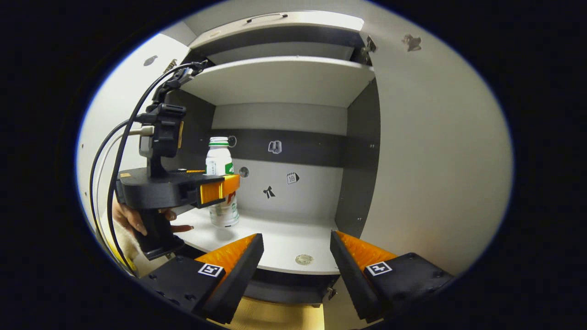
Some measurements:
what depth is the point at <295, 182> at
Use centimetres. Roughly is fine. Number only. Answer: 45
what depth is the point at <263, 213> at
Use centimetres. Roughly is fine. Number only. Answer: 46
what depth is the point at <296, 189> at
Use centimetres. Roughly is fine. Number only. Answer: 45
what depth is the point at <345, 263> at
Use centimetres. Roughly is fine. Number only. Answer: 9
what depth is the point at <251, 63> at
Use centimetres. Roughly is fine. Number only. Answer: 21
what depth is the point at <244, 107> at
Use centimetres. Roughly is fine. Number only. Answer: 44
